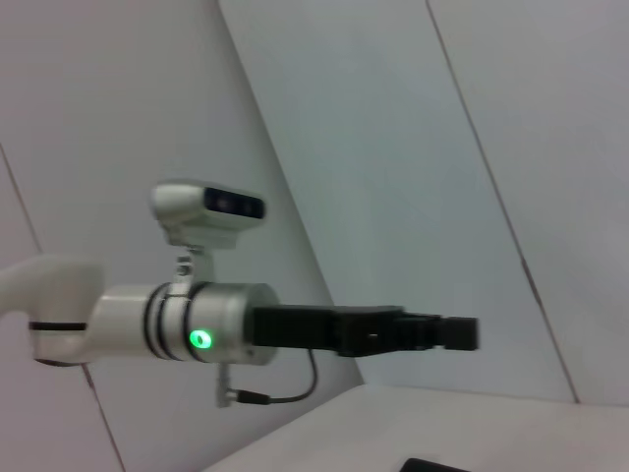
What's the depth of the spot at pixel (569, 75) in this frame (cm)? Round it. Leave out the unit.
55

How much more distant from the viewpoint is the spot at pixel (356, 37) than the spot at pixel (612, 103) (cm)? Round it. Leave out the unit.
20

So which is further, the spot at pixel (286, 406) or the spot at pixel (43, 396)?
spot at pixel (286, 406)

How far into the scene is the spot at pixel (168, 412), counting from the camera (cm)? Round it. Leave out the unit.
78

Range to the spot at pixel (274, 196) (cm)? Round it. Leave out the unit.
89

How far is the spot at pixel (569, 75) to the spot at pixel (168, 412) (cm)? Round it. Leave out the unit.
62

